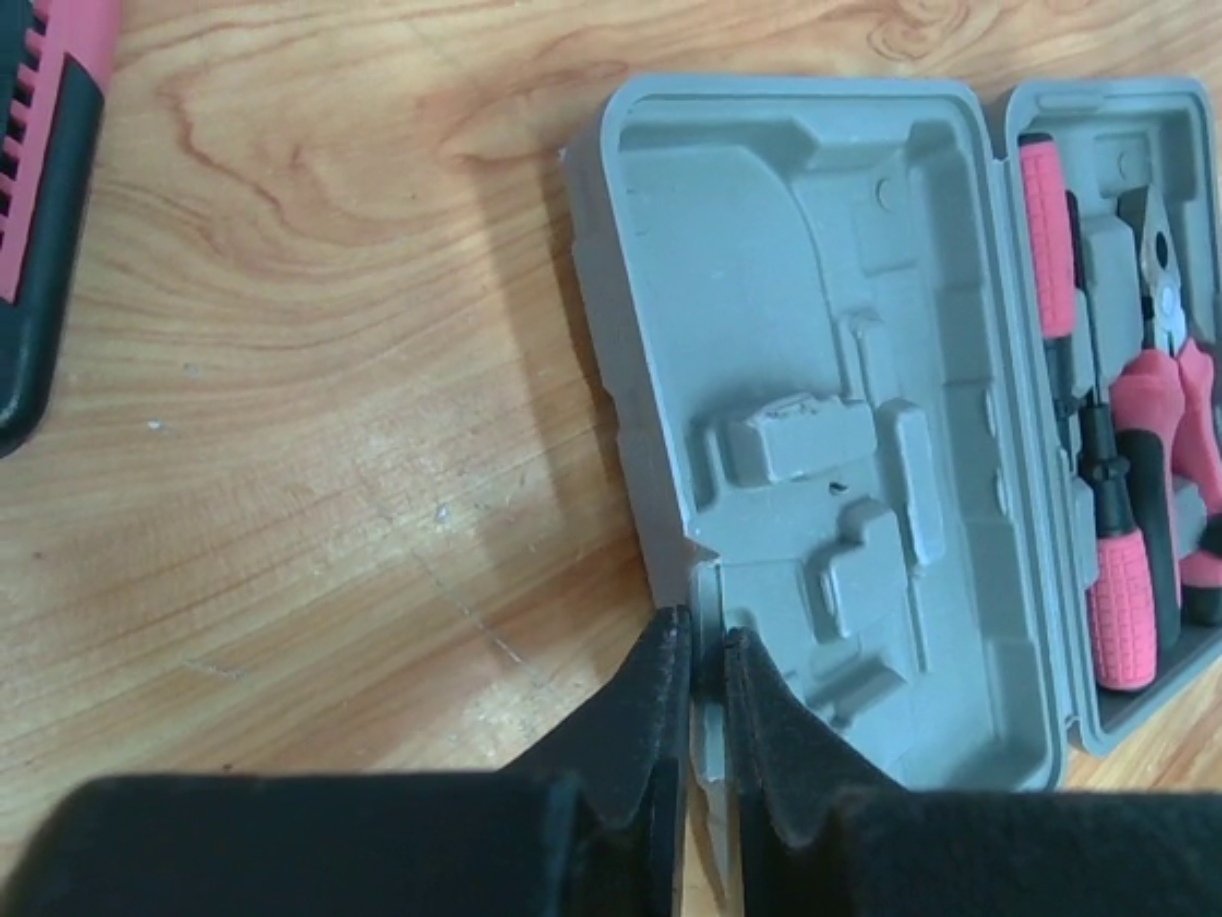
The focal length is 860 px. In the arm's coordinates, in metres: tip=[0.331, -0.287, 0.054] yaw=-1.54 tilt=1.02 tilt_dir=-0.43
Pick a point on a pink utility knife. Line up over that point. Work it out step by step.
Pink utility knife: at (55, 42)
Spot straight below the gripper: (591, 614)
Gap right in the picture ≈ -0.094 m
Gap up in the picture ≈ 0.082 m
Picture right, in the arm's axes = (cos(yaw), sin(yaw)) = (cos(-1.54), sin(-1.54)) = (0.031, -1.000)
Picture up, in the arm's axes = (-sin(yaw), cos(yaw)) = (1.000, 0.031)
Move = gap right · picture right + gap up · picture up = -0.094 · (0.031, -1.000) + 0.082 · (1.000, 0.031) = (0.079, 0.097) m
Target = tip + move = (0.331, -0.287) + (0.079, 0.097) = (0.410, -0.190) m
Distance to move = √(0.079² + 0.097²) = 0.125 m
Already lined up (within 0.02 m)? 0.125 ≥ 0.02, so no
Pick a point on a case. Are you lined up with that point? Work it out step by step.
Case: at (801, 256)
Spot straight below the gripper: (591, 614)
Gap right in the picture ≈ 0.049 m
Gap up in the picture ≈ 0.085 m
Picture right, in the arm's axes = (cos(yaw), sin(yaw)) = (cos(-1.54), sin(-1.54)) = (0.031, -1.000)
Picture up, in the arm's axes = (-sin(yaw), cos(yaw)) = (1.000, 0.031)
Move = gap right · picture right + gap up · picture up = 0.049 · (0.031, -1.000) + 0.085 · (1.000, 0.031) = (0.087, -0.046) m
Target = tip + move = (0.331, -0.287) + (0.087, -0.046) = (0.418, -0.333) m
Distance to move = √(0.087² + (-0.046)²) = 0.098 m
Lined up (within 0.02 m)? 0.098 ≥ 0.02, so no
